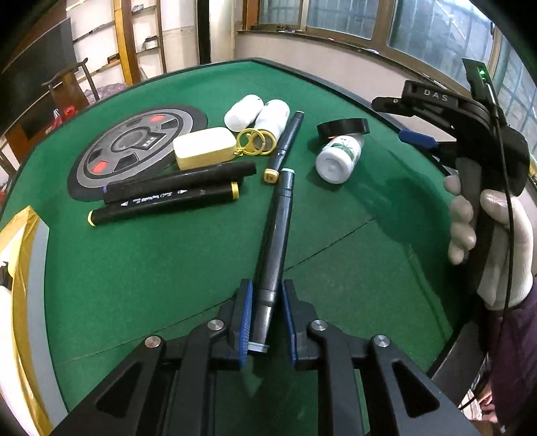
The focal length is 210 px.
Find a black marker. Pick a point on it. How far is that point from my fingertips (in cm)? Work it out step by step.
Where the fingertips would meet: at (264, 285), depth ~ 13.1 cm
Black marker: at (273, 250), depth ~ 13.2 cm
Ahead = object depth - fingertip depth = 13.2 - 13.1 = 0.1 cm
Right of the fingertips ~ 0.5 cm
Down from the fingertips ~ -2.2 cm
Straight-line distance = sqrt(ahead**2 + right**2 + down**2) = sqrt(0.1**2 + 0.5**2 + (-2.2)**2) = 2.3 cm
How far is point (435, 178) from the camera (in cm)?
21.7
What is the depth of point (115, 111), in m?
0.307
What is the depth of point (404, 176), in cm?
20.8
